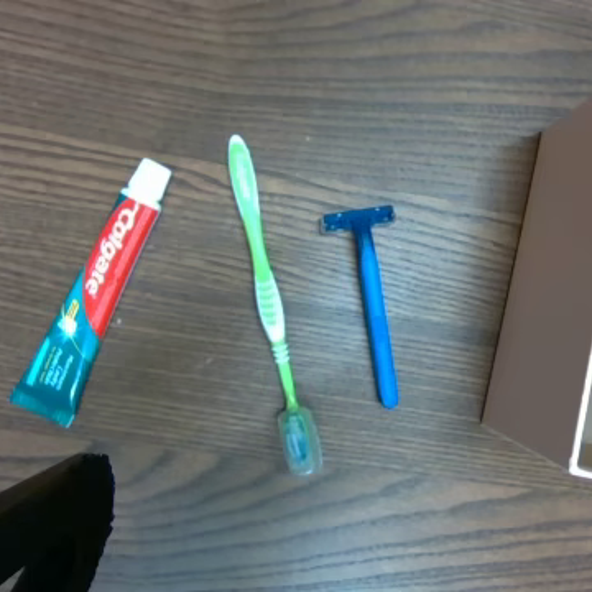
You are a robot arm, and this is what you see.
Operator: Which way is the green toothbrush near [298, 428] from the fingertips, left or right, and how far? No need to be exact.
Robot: 3 centimetres to the left.
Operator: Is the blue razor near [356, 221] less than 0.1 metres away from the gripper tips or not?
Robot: No.
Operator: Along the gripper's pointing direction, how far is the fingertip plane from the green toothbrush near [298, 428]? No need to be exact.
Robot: 15 centimetres.
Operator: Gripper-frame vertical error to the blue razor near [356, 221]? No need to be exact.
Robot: 2 centimetres down.
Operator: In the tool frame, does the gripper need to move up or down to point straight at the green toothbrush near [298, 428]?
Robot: Down.
